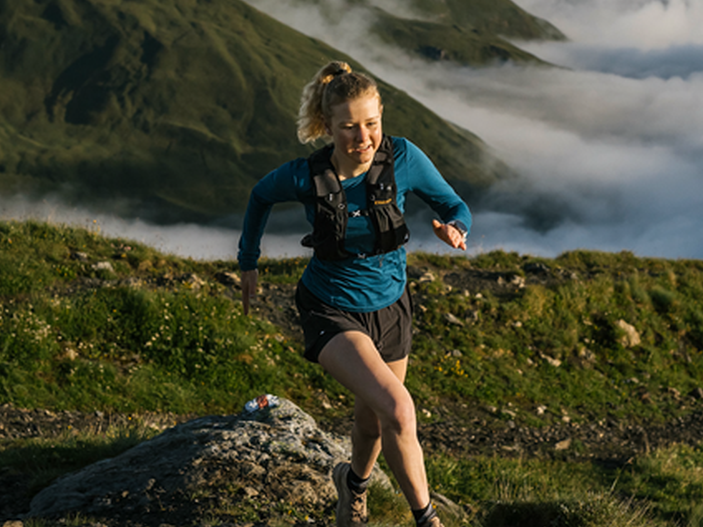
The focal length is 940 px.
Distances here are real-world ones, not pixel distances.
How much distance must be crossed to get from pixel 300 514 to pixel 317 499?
413 mm

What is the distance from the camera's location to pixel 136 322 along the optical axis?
15.8m

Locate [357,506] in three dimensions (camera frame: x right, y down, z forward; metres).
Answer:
(0.05, 1.86, 7.19)

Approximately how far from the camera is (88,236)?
19.6 m

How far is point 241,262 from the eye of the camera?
683 centimetres

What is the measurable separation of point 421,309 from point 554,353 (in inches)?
111

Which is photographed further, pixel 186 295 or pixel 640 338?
pixel 640 338

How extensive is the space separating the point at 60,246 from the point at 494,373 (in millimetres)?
8865

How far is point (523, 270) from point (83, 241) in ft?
33.4

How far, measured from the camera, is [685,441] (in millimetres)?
16727

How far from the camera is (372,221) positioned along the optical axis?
235 inches

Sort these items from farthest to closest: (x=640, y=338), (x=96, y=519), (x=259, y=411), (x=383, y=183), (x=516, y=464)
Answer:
(x=640, y=338) → (x=516, y=464) → (x=259, y=411) → (x=96, y=519) → (x=383, y=183)

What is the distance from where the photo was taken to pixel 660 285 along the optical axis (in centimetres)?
2162

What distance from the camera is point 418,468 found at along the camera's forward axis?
6.17m

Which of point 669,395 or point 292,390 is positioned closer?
point 292,390

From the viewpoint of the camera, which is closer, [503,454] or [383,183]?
[383,183]

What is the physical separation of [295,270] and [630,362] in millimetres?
7248

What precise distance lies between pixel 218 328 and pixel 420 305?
442 centimetres

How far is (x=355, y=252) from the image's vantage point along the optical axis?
6051 mm

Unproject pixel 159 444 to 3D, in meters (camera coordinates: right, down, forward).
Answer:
(-2.01, 1.91, 9.88)

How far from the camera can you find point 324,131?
633 cm

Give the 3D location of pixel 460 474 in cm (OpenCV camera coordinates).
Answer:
(148, 288, 1278)

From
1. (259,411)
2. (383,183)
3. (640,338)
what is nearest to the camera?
(383,183)
